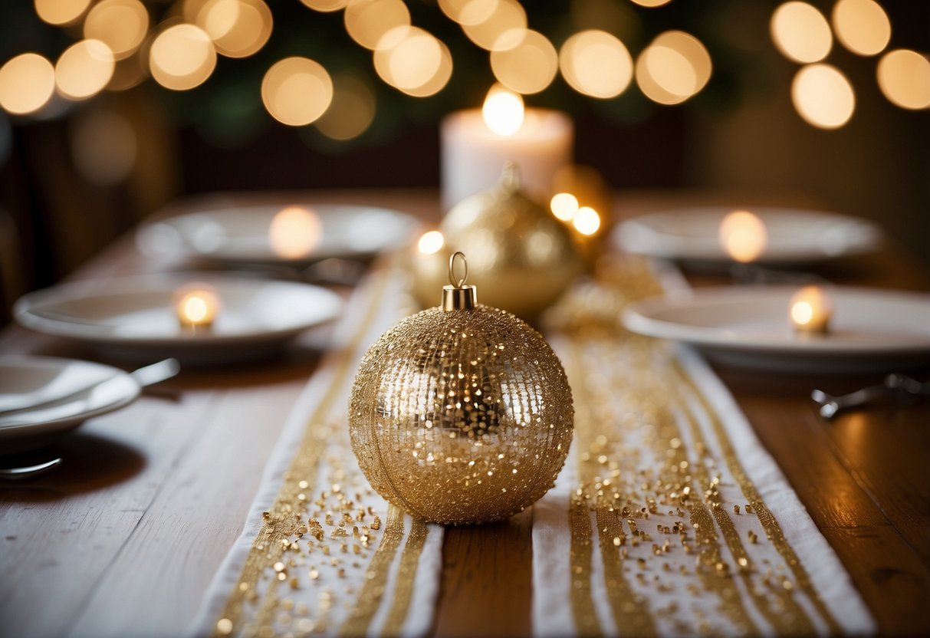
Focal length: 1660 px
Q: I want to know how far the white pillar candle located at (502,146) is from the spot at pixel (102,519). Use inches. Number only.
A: 18.9
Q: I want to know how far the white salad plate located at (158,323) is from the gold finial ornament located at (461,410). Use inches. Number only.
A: 13.0
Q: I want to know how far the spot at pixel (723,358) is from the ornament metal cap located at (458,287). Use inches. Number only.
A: 9.5
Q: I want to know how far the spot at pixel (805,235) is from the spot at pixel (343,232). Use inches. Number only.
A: 13.6
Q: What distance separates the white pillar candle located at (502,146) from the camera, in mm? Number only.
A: 1096
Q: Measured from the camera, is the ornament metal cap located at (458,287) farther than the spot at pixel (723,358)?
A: Nope
